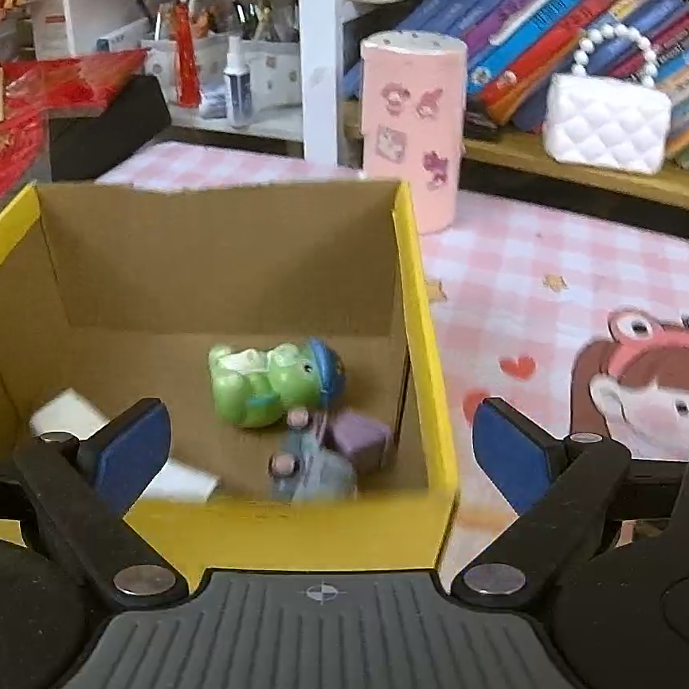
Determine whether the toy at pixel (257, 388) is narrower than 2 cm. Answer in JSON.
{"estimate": false}
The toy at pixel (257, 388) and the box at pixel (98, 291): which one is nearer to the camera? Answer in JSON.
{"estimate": "toy"}
